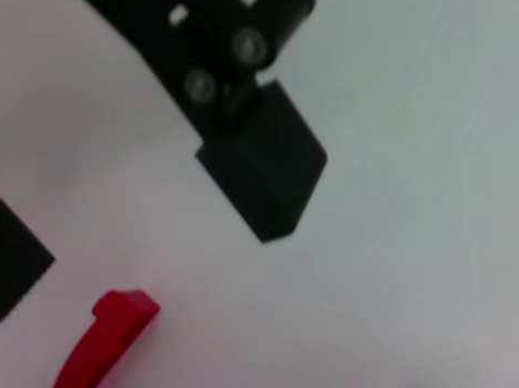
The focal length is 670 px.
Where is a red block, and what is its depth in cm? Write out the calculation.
Position in the image: (110, 334)
Edge pixels: (86, 329), (121, 358)
Span in the image = √((121 - 86)² + (358 - 329)²) = 45 px
True span ≈ 1.4 cm
Distance = focal length × true span / span in the image = 670 × 1.4 / 45 = 20.8 cm
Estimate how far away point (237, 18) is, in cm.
9.9
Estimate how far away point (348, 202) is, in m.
0.209
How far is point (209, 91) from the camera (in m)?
0.101
